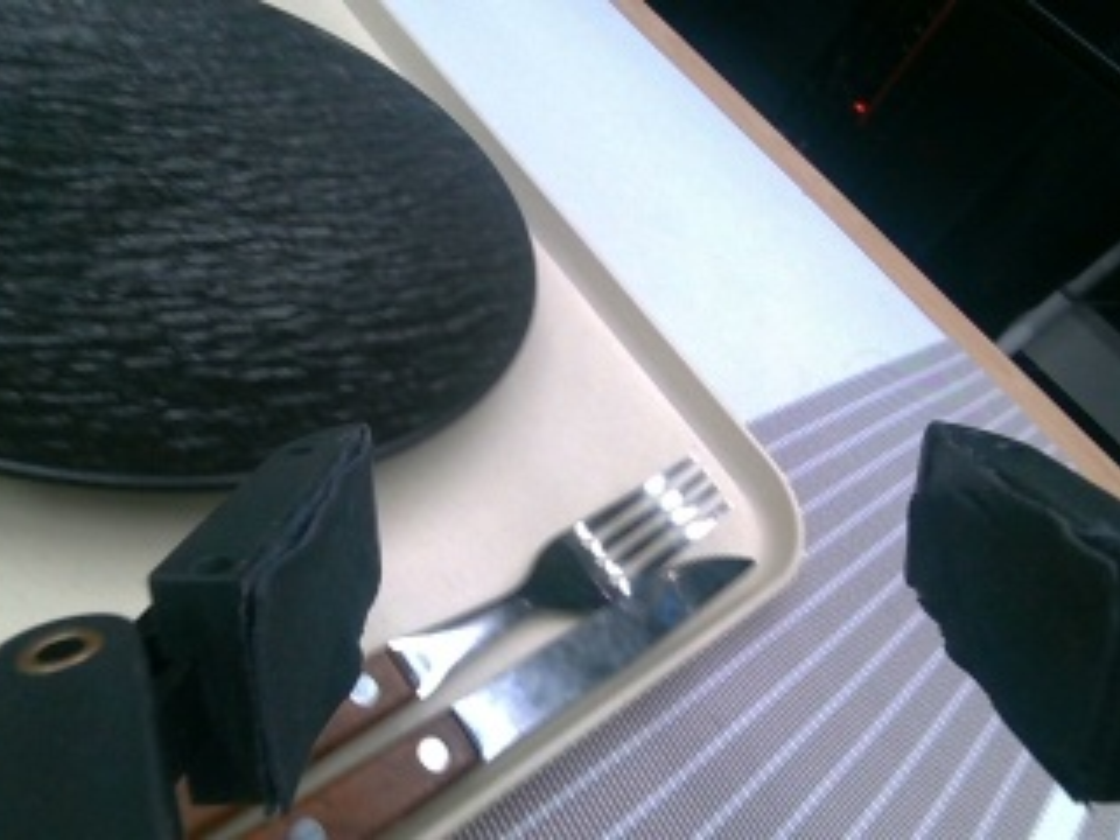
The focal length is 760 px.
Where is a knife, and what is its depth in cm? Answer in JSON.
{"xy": [512, 712], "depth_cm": 16.7}
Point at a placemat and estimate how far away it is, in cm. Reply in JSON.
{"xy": [817, 733], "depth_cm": 21.2}
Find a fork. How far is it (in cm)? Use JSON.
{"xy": [642, 530], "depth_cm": 22.1}
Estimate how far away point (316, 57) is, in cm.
27.0
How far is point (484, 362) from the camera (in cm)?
21.0
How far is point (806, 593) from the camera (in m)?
0.244
